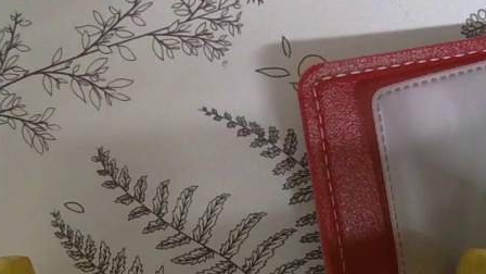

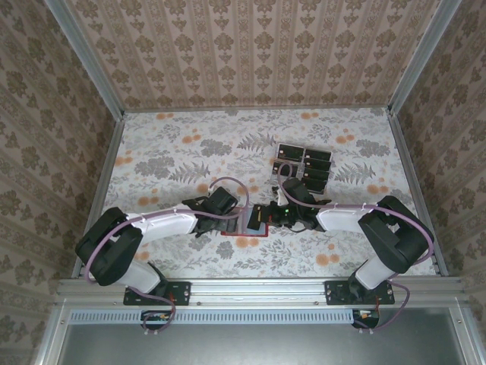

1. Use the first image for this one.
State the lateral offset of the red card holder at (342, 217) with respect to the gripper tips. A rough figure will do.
21 millimeters right
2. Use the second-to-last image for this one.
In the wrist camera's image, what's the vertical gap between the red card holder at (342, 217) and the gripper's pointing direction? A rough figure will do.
13 millimeters up
